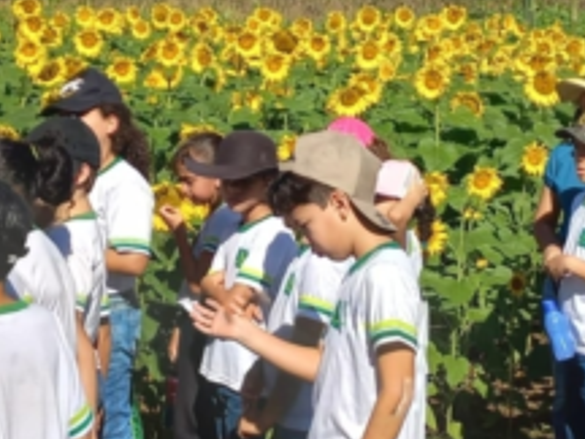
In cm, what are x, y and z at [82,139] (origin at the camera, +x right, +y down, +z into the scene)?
(-51, -20, 403)

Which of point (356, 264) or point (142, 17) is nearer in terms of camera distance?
point (356, 264)

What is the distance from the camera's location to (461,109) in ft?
19.9

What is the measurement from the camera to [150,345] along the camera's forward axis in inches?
209

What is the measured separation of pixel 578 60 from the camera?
24.8ft

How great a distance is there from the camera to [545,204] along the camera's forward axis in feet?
16.4

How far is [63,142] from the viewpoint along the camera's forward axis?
3.90 meters

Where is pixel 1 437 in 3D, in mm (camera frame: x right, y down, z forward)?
(-467, 349, 2658)

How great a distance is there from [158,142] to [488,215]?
4.05ft

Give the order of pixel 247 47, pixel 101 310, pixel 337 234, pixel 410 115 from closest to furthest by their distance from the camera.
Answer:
pixel 337 234
pixel 101 310
pixel 410 115
pixel 247 47

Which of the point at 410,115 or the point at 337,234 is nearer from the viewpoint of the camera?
the point at 337,234

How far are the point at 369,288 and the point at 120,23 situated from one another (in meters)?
5.16

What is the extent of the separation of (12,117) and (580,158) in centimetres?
237

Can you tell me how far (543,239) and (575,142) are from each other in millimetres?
525

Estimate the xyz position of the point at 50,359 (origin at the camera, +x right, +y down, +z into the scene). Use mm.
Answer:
(-436, 251, 2975)

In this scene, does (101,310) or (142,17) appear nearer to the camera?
(101,310)

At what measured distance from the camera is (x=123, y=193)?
4464 mm

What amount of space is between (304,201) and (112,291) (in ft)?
4.83

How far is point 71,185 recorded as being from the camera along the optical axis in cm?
381

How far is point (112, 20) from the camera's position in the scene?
317 inches

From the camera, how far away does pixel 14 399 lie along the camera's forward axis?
2.94 metres

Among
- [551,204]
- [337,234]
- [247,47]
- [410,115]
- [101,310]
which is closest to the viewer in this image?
[337,234]

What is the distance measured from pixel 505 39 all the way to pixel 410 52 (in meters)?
0.81
